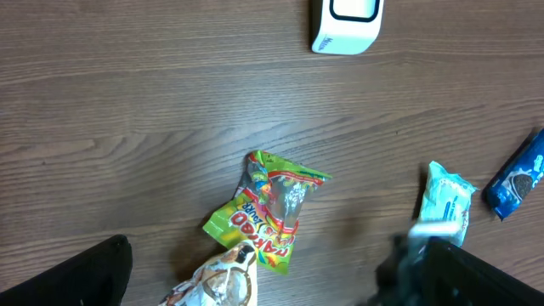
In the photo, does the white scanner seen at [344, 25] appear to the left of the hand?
no

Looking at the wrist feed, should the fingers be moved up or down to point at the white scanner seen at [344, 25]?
Should be up.

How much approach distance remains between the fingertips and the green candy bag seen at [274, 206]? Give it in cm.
Approx. 22.9 cm.

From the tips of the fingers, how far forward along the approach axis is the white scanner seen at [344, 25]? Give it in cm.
The white scanner seen at [344, 25] is 34.3 cm ahead.

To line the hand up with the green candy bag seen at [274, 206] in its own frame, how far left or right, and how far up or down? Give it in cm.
The sideways and vertical offset from the gripper's axis to the green candy bag seen at [274, 206] is 0.1 cm right and 15.3 cm down.

